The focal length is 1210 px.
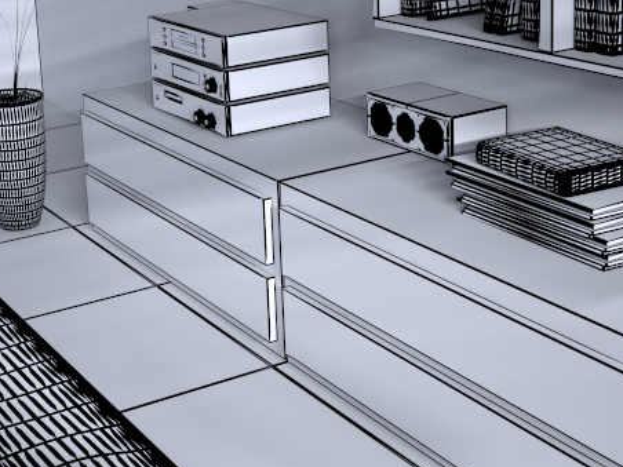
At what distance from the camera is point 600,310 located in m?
2.14

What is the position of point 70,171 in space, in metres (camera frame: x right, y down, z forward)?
(-0.89, -0.22, 4.48)

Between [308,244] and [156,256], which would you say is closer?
[308,244]

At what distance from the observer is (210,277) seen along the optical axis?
3.19 meters

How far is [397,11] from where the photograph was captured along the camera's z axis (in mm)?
2858

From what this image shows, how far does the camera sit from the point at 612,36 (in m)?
2.35

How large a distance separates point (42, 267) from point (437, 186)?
4.46 feet

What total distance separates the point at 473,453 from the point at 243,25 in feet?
4.39

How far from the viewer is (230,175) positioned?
9.93 ft

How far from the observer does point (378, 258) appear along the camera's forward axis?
2.53 meters

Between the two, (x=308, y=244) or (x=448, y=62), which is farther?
(x=448, y=62)

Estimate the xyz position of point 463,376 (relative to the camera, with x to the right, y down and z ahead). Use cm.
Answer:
(28, 26, 239)

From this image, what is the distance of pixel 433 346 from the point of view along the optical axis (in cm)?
244

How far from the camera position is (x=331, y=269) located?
2688mm

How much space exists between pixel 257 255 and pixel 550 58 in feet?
2.94

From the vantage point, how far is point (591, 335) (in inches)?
83.1

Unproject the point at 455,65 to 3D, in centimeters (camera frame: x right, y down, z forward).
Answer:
(36, -42, 309)

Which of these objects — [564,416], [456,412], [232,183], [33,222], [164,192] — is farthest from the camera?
[33,222]

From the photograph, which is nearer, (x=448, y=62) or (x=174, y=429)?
(x=174, y=429)

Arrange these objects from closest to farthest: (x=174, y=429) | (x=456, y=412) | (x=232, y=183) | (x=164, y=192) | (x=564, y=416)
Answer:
(x=564, y=416)
(x=456, y=412)
(x=174, y=429)
(x=232, y=183)
(x=164, y=192)

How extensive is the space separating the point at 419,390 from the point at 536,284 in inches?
15.5

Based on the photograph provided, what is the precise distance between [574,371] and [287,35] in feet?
4.53

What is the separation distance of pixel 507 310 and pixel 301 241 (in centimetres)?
64
